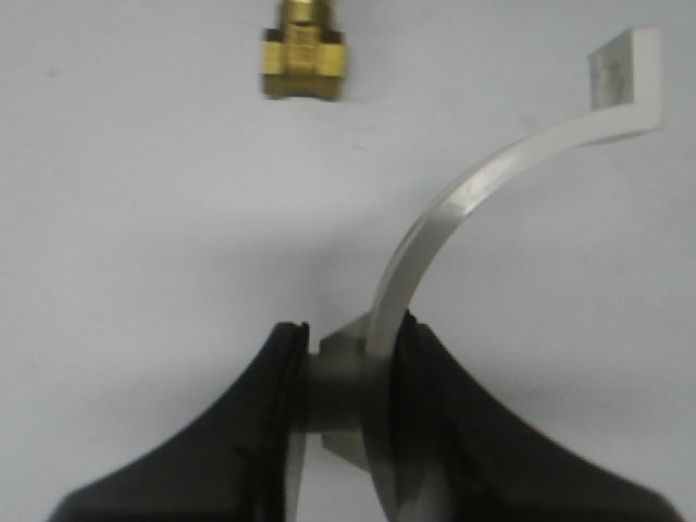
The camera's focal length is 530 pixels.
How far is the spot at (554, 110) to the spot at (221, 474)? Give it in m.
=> ~0.233 m
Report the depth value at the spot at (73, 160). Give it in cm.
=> 22.9 cm, roughly.
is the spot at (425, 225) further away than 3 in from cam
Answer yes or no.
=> Yes.
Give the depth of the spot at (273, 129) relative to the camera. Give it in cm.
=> 23.7 cm, roughly.
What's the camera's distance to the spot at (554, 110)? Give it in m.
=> It's 0.249 m away.
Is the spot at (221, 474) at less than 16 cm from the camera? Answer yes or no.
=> Yes.
